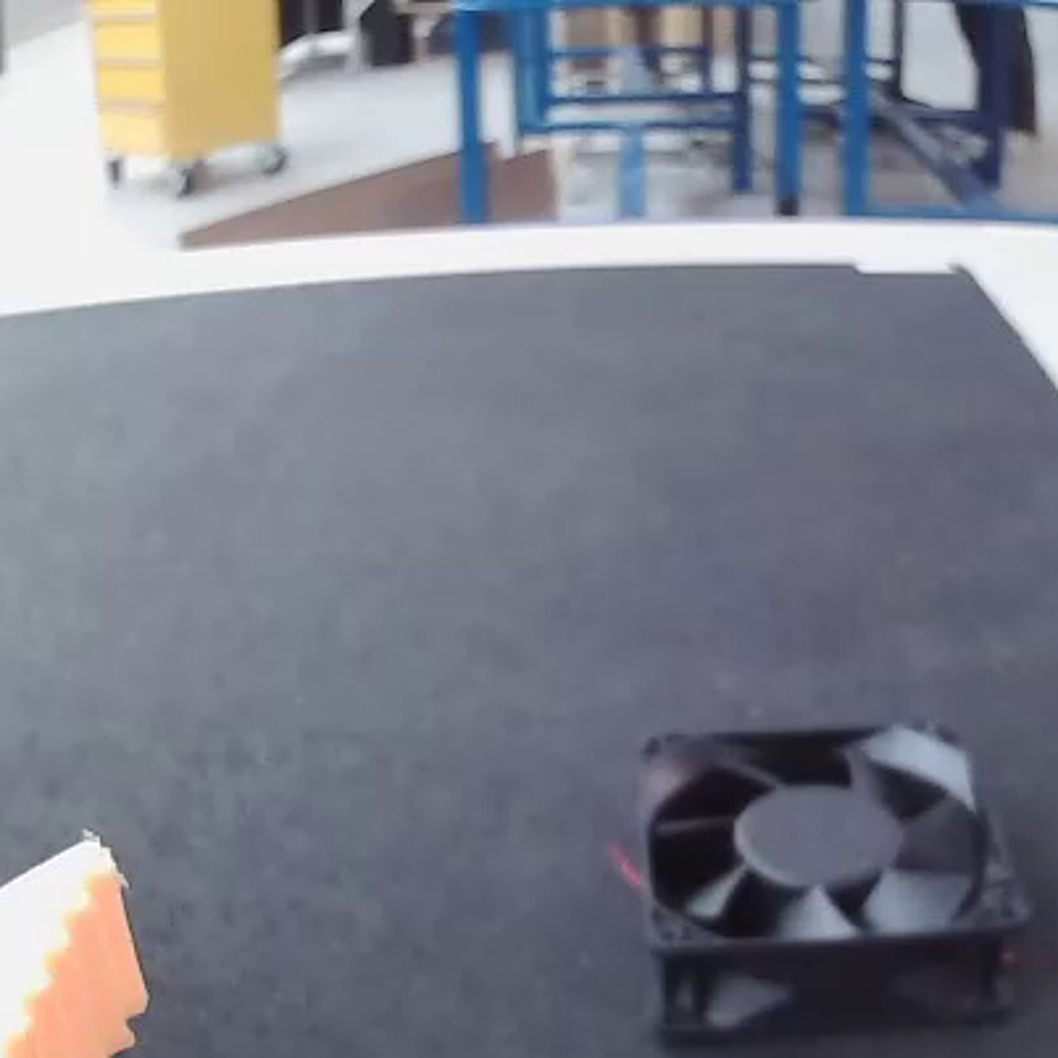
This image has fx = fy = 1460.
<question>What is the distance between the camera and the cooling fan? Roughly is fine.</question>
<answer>0.36 m</answer>
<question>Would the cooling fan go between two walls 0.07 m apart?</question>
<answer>nope</answer>
